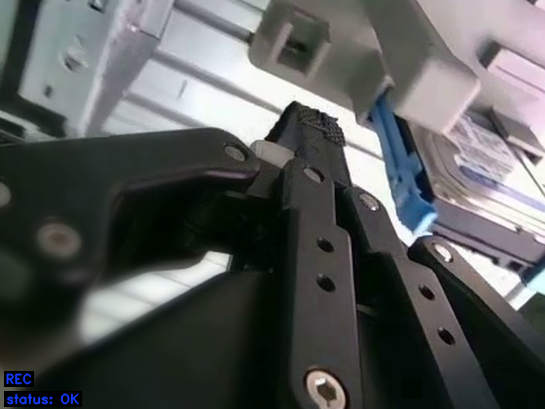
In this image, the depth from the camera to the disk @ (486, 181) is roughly 0.265 m.
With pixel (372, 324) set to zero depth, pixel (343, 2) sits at 0.232 m.
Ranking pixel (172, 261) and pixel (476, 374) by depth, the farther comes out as pixel (172, 261).
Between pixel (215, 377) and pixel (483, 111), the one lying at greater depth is pixel (483, 111).
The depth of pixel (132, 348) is 0.068 m.
